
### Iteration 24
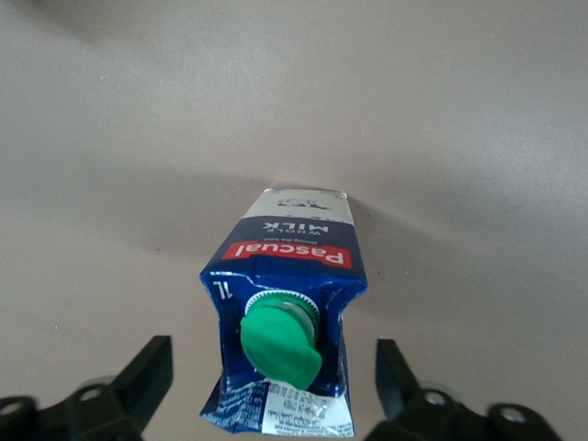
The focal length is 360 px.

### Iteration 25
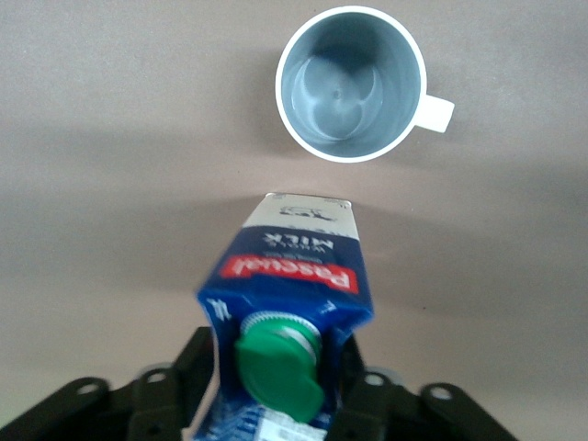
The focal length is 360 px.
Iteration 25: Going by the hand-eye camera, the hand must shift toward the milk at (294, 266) up.
